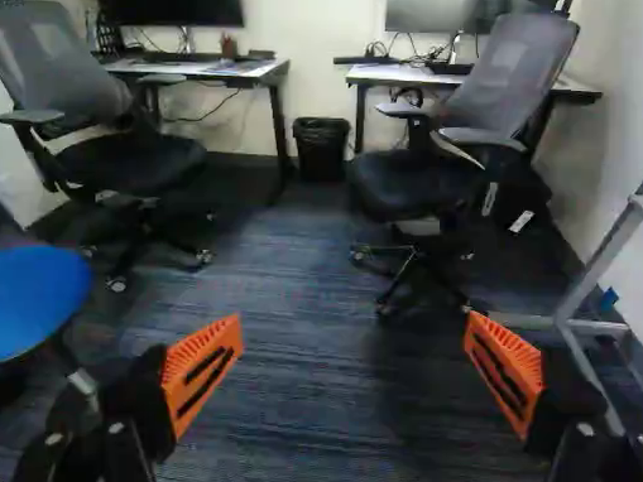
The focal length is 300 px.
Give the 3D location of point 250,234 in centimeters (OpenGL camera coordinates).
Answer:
(-39.7, 3.7, -176.1)

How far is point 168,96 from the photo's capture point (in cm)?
232.6

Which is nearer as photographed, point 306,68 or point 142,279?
point 142,279

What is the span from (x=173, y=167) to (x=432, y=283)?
123.1cm

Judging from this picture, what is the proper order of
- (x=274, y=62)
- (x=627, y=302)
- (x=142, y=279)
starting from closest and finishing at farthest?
(x=627, y=302)
(x=142, y=279)
(x=274, y=62)

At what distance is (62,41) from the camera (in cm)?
127.9

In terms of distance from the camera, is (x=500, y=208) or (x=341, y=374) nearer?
(x=341, y=374)

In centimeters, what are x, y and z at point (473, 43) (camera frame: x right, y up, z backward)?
(88.1, 114.9, -170.2)

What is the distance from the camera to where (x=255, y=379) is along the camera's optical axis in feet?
3.514

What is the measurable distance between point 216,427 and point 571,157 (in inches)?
81.71

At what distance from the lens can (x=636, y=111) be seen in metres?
1.121

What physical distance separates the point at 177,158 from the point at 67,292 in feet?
2.626

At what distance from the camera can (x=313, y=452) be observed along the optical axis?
874 mm

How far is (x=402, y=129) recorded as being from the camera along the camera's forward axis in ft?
6.889

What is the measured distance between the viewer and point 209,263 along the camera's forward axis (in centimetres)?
157.3

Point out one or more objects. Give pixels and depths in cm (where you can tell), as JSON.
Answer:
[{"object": "black bin", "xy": [320, 149], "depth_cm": 211.3}, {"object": "high-backed chair", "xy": [509, 77], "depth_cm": 90.5}, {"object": "mesh office chair", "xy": [47, 63]}]

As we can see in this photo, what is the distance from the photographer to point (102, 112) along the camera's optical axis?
1.368 metres

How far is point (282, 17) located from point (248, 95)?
0.547 meters
